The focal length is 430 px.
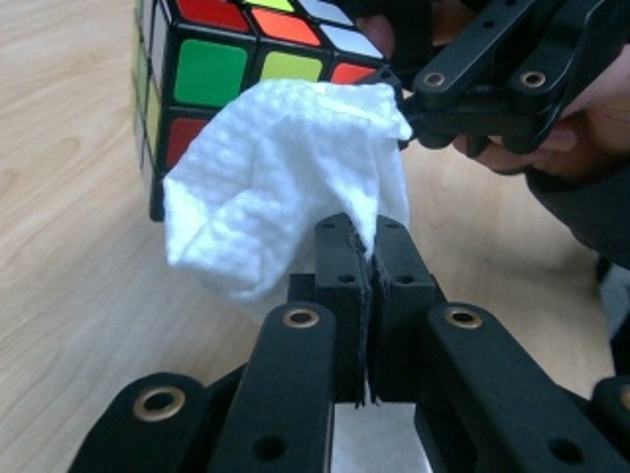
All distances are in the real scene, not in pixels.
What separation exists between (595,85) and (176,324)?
185 mm

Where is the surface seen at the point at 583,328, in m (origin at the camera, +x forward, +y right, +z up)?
(0.263, 0.167, -0.057)

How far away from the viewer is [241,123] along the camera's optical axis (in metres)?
0.088

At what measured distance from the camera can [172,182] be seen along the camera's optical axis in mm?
92

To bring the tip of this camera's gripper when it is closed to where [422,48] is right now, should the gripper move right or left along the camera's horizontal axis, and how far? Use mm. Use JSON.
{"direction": "right", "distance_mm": 31}

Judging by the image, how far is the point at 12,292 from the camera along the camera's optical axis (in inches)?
7.23

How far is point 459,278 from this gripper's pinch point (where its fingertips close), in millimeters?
172

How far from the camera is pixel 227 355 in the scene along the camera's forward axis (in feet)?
0.623

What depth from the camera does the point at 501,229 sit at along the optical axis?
0.311m

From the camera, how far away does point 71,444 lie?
151 mm

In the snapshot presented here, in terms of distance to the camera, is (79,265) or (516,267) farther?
(516,267)

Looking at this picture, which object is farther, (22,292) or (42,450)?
(22,292)

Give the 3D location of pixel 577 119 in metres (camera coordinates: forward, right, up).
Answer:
(0.167, 0.104, 0.046)

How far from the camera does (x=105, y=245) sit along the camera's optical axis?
0.213 meters

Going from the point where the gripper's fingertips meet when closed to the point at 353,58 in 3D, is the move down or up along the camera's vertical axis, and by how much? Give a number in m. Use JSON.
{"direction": "up", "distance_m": 0.051}

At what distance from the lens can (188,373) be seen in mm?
180

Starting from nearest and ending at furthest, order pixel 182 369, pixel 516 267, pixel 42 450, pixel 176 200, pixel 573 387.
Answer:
pixel 176 200
pixel 42 450
pixel 182 369
pixel 573 387
pixel 516 267

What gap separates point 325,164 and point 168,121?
0.123ft

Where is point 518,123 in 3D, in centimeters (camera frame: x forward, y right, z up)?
(10.2, 4.9, 2.7)

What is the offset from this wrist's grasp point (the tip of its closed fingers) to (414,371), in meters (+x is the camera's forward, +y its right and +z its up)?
(-0.034, 0.008, -0.018)

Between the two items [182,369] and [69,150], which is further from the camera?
[69,150]

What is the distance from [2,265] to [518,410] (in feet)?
0.709

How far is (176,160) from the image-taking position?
0.300ft

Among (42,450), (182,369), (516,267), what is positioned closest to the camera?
(42,450)

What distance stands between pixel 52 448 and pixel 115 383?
2.9cm

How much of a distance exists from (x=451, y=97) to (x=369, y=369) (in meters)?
0.067

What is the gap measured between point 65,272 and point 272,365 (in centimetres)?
17.4
